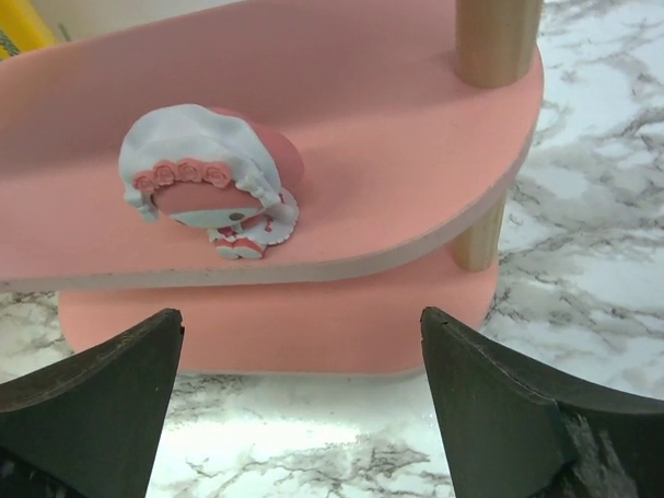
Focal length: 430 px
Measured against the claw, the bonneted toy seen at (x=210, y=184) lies left.
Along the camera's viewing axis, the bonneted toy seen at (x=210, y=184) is 12.4 cm out.
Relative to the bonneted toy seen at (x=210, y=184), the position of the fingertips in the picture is lower.
